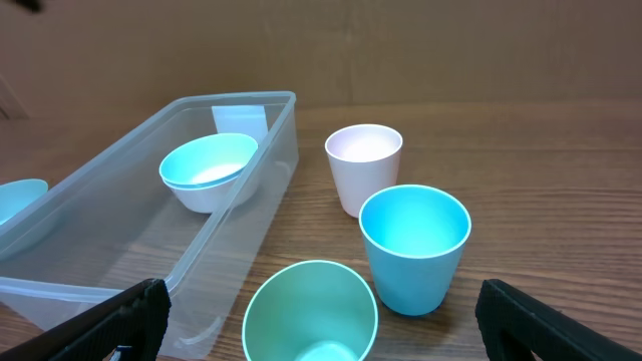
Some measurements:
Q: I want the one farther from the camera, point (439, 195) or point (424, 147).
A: Point (424, 147).
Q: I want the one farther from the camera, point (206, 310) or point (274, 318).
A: Point (206, 310).
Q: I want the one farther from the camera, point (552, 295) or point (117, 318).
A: Point (552, 295).
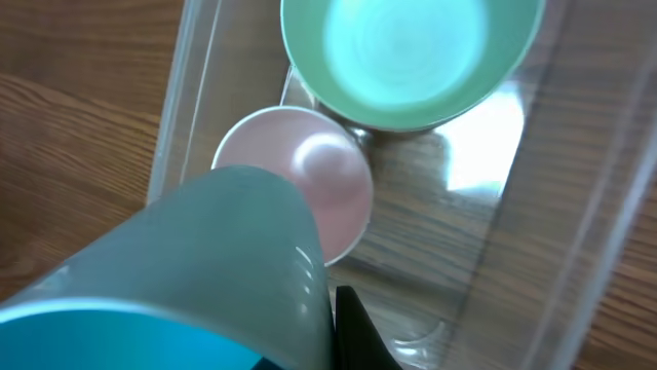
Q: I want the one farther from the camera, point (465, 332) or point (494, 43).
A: Point (465, 332).
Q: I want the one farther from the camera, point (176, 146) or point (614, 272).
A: Point (614, 272).
